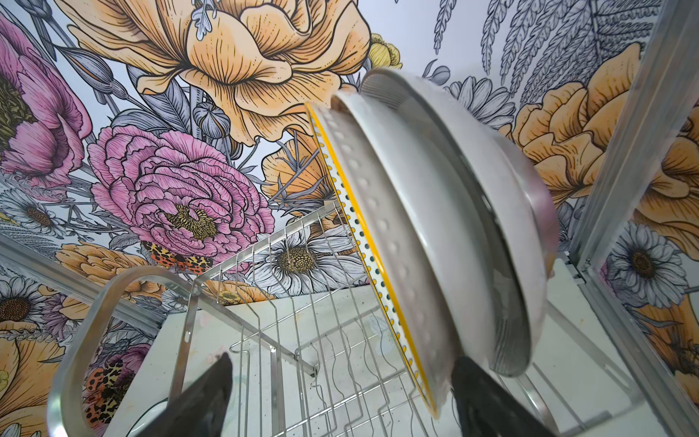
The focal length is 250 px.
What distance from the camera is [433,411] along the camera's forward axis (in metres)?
0.10

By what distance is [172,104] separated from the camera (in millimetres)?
344

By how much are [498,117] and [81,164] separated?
26.29 inches

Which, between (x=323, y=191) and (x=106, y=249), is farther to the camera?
(x=106, y=249)

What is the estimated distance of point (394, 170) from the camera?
0.09 meters

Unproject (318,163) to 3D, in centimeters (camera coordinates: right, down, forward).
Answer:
(-3.8, -10.2, 39.1)

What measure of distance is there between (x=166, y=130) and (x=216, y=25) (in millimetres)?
173

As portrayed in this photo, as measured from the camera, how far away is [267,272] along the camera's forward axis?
612 millimetres

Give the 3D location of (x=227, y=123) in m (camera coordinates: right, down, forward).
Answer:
(-0.169, -0.148, 0.357)

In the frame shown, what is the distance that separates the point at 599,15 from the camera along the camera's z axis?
0.829ft

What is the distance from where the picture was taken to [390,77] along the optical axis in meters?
0.12

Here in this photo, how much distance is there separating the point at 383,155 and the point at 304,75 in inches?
10.82

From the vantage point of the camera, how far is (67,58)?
0.31 m

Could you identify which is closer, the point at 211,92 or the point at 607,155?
the point at 211,92

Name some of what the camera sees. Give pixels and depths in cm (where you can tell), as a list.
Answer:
- plain white plate [453, 234]: 8.9 cm
- ribbed-edged plate [530, 211]

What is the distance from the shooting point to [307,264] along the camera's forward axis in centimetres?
57.9

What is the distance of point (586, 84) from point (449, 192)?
1.178 ft
